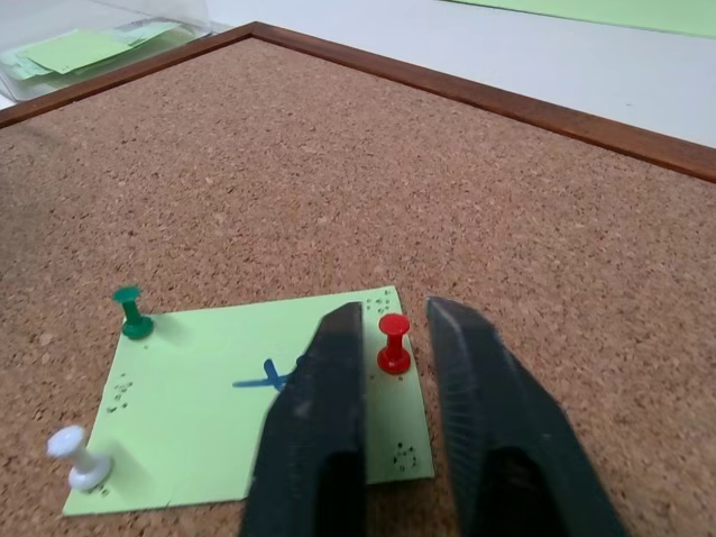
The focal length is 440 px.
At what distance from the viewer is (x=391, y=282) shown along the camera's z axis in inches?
4.84

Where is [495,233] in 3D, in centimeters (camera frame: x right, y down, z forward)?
(4.1, -1.1, 13.4)

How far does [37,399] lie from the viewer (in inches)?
4.12

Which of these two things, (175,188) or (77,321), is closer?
(77,321)

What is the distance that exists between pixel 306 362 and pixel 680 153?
0.510 feet

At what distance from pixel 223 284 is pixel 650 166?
5.80 inches

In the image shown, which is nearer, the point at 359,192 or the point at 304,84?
the point at 359,192

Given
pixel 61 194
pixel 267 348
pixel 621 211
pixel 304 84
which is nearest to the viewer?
pixel 267 348

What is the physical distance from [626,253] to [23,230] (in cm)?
19.5

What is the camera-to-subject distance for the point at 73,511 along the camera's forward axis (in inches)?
3.39

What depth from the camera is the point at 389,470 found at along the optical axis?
87mm

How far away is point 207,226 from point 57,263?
48 mm

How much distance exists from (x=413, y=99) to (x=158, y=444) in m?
0.170

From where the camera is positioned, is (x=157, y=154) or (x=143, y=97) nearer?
(x=157, y=154)

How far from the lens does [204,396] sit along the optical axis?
10.2cm

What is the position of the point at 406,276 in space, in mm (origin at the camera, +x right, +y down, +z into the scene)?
(14, 2, 124)

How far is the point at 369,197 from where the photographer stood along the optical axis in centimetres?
15.1

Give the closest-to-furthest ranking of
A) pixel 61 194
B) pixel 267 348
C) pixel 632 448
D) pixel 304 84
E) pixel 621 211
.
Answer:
pixel 632 448 → pixel 267 348 → pixel 621 211 → pixel 61 194 → pixel 304 84

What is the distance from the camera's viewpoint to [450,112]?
18.9cm

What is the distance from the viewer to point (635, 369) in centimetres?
10.0

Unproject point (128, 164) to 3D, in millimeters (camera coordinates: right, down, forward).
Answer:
(-94, -42, 179)

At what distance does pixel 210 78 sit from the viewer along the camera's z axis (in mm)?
238

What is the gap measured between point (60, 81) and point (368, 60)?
0.194 meters
